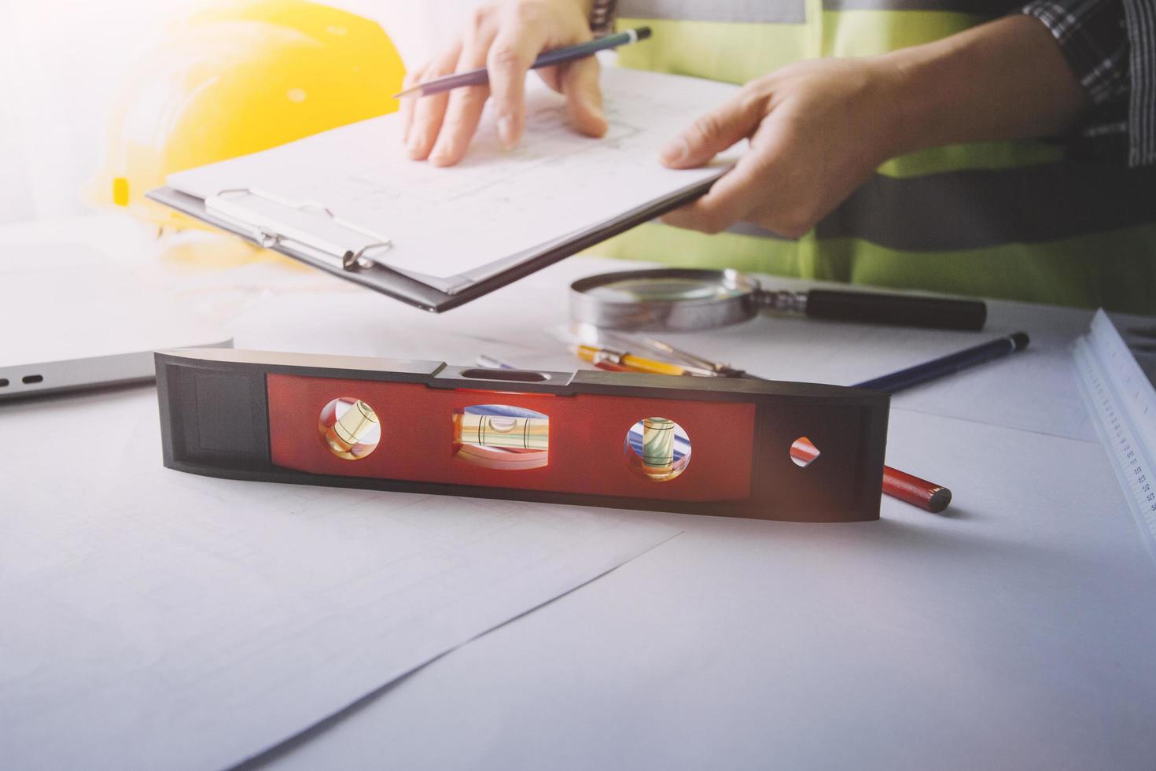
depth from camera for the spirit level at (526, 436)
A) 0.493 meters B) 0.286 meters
A) 0.493 meters
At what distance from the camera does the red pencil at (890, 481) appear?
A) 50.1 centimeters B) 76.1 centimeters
A) 50.1 centimeters
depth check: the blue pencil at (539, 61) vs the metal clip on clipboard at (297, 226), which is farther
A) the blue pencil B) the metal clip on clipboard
A) the blue pencil
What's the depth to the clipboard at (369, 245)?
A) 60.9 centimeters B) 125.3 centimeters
A) 60.9 centimeters
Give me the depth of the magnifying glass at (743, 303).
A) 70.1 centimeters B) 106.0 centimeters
A) 70.1 centimeters
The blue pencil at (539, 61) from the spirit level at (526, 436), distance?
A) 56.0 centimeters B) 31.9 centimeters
B) 31.9 centimeters
